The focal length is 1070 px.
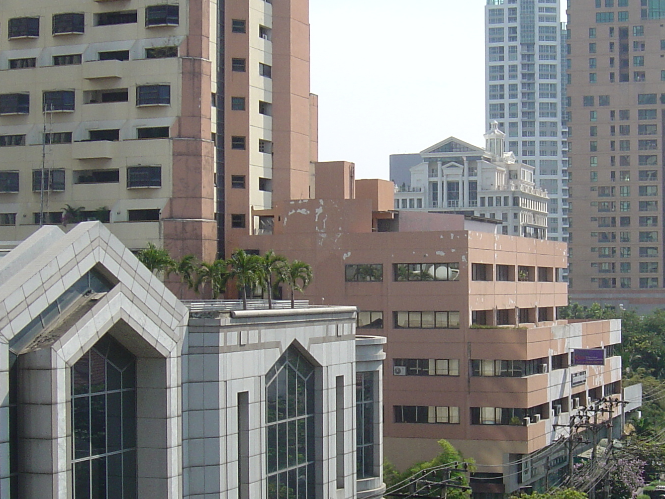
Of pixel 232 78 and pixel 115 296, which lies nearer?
pixel 115 296

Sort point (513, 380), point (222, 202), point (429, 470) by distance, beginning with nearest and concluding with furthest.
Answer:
point (429, 470) < point (513, 380) < point (222, 202)

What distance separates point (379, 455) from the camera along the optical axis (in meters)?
47.9

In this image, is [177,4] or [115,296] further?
[177,4]

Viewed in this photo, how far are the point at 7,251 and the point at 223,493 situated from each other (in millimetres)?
10752

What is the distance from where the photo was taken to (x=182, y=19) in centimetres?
7102

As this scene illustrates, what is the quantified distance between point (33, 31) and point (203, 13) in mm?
12071

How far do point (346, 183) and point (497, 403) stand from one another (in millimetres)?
16965

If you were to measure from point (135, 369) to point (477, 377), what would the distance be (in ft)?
105

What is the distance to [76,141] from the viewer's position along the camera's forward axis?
72475 millimetres

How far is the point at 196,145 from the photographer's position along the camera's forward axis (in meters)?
70.3

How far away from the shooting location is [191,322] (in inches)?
1384

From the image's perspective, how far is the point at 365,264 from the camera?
64.4 metres

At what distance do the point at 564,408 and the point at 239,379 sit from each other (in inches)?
1457

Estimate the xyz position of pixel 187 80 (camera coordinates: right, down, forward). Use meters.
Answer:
(-9.21, -10.81, 70.33)

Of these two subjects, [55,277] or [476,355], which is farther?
[476,355]

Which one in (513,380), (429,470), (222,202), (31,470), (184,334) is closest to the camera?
(31,470)

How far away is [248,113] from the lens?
76480 mm

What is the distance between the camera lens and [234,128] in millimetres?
76394

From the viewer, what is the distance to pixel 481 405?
200ft

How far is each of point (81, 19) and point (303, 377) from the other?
40576mm

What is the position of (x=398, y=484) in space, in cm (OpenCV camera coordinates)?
(332, 1181, 5340)

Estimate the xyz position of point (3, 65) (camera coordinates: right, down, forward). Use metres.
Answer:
(-21.98, -12.29, 74.59)
